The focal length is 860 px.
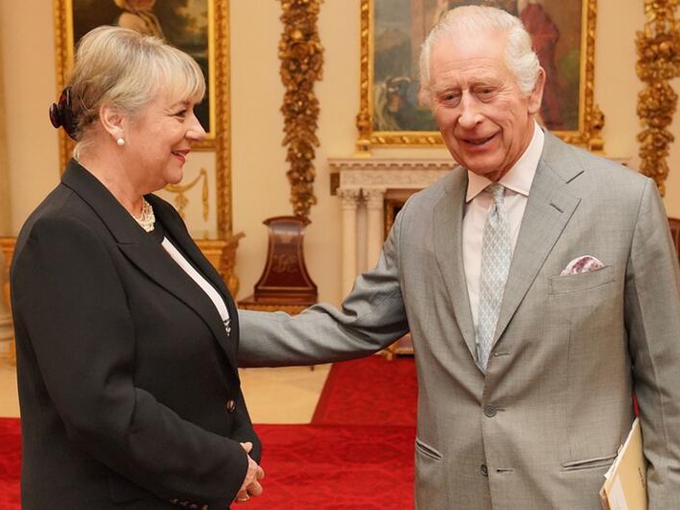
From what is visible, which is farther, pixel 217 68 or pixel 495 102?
pixel 217 68

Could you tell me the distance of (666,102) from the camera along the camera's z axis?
27.8 ft

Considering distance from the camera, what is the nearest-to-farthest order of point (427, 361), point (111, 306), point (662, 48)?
point (111, 306) → point (427, 361) → point (662, 48)

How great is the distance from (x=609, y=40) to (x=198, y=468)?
7.64 m

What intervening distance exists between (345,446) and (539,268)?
13.2 feet

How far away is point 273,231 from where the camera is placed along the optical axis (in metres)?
8.65

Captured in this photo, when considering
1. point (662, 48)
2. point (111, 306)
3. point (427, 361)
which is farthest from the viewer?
point (662, 48)

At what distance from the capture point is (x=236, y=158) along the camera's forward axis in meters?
8.87

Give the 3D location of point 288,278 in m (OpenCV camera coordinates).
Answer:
(-0.52, 0.24, 8.64)

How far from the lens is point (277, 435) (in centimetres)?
603

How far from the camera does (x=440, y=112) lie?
82.4 inches

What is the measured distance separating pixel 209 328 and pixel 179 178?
423mm

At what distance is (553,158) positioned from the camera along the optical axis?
2.17 m

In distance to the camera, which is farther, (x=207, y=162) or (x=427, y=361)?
(x=207, y=162)

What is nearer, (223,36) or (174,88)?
(174,88)

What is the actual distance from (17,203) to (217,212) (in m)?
2.14

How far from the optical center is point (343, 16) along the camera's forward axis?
28.3ft

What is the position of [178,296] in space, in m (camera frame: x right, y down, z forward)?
(-0.39, 0.10, 2.06)

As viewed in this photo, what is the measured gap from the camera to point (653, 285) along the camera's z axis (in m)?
2.01

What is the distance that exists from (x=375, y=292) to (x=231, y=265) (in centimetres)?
605

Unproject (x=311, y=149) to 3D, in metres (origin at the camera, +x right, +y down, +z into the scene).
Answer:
(-0.29, -1.08, 8.74)

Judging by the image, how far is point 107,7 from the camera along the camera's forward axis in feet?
28.3

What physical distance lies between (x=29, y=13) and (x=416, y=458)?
7909 mm
